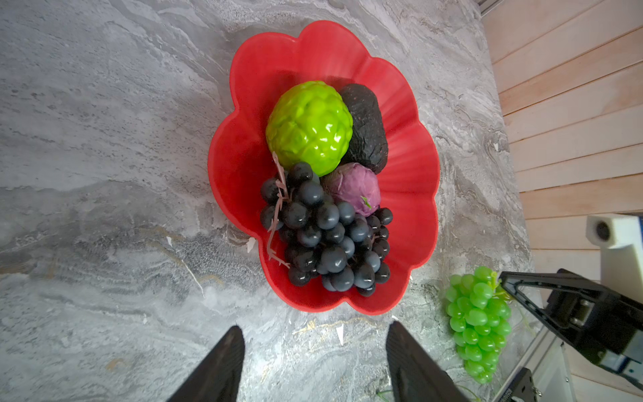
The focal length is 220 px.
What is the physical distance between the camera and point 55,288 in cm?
14.1

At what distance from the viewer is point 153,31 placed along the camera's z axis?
184mm

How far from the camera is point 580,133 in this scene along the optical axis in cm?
47.7

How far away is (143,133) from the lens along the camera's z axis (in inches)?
6.79

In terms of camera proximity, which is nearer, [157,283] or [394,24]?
[157,283]

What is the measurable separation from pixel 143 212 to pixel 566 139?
2.516 ft

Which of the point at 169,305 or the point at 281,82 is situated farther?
the point at 281,82

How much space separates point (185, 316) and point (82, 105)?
15.9 cm

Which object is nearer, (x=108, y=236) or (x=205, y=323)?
(x=108, y=236)

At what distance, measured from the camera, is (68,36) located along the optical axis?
157 mm

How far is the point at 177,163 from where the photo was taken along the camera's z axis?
0.595 ft

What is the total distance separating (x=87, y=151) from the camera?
0.156m

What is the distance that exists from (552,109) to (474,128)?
9.21 inches

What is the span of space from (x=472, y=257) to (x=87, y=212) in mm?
491

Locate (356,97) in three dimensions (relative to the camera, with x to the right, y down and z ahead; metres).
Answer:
(0.039, -0.095, 0.211)

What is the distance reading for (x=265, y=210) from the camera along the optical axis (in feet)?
0.518

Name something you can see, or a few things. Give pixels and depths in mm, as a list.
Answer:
- bumpy lime-green ball (308, 126): 166 mm
- purple-pink wrinkled ball (355, 188): 201 mm
- shallow glossy red flower-shaped bowl (313, 52): 212 mm

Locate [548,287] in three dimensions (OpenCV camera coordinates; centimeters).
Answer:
(26.1, 8.3, 25.0)
